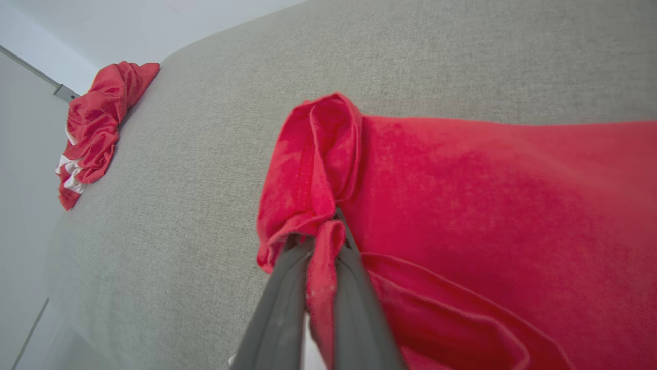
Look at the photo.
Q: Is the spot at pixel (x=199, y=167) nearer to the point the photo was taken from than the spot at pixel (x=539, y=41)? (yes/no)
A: no
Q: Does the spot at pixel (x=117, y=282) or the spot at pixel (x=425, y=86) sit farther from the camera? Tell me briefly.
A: The spot at pixel (x=117, y=282) is deeper.
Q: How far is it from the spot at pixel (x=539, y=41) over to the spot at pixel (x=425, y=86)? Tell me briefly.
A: Around 69mm, point to point.
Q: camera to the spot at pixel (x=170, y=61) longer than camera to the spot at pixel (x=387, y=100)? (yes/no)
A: yes
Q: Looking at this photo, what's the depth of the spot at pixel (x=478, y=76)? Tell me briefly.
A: The spot at pixel (x=478, y=76) sits about 151mm away.
